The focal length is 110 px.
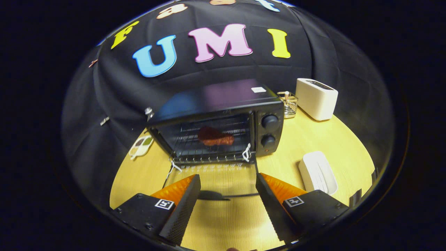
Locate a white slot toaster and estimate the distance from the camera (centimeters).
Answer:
(317, 98), 34.2 centimeters

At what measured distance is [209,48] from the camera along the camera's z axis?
0.498 meters

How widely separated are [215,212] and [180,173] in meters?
0.179

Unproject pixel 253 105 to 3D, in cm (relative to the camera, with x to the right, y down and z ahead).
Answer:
(5.0, -5.2, 20.5)

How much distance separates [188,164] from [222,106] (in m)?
0.225

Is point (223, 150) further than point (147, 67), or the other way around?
point (147, 67)

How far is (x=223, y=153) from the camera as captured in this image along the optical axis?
30.7 centimetres

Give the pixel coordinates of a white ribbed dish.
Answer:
[317,172]

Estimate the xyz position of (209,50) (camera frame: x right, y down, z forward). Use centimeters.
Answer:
(-10.0, -53.6, 51.2)

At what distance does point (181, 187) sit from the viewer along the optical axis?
0.104 m

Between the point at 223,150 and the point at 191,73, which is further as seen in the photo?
the point at 191,73

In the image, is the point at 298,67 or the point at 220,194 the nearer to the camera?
the point at 220,194

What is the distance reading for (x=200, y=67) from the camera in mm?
579

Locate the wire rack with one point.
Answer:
(209,148)

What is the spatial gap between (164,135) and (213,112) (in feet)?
0.578

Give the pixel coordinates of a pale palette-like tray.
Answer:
(141, 145)

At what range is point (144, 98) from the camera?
0.635m

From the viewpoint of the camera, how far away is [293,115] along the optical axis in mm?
436

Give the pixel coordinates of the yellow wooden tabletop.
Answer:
[334, 139]

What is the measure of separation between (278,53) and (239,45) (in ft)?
0.920

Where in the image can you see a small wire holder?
(288, 103)

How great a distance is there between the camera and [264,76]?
650 millimetres

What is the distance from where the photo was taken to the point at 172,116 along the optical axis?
9.05 inches
